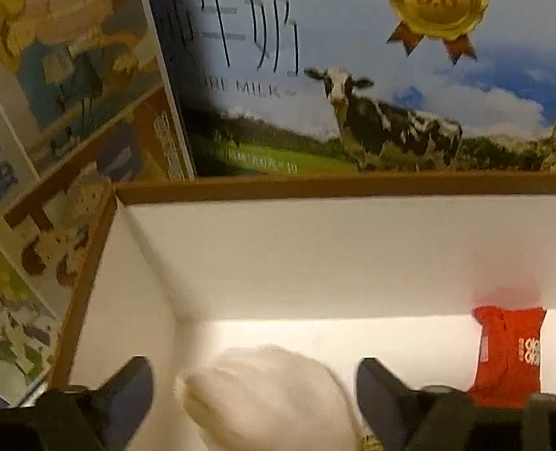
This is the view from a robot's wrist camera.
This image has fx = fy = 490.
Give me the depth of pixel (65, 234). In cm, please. ~20.1 centimeters.
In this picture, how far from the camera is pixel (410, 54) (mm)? ~192 millimeters.
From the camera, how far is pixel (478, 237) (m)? ~0.182 meters.
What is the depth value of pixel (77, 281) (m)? ~0.151 meters.
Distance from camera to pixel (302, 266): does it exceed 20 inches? No.
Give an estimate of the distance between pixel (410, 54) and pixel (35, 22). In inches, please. ~5.7 inches.
